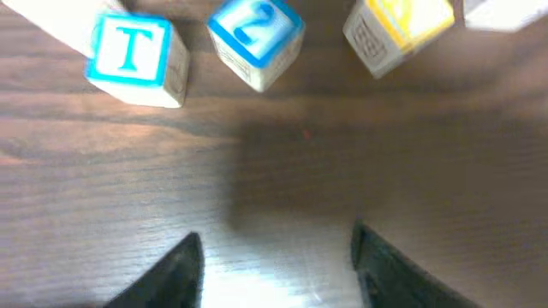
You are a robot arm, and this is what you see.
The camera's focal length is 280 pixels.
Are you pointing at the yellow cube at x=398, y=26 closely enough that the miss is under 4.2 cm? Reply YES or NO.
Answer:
NO
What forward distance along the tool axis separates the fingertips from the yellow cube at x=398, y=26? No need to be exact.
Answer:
2 in
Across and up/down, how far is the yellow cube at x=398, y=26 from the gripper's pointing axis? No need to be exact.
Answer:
right by 2 in; up by 3 in
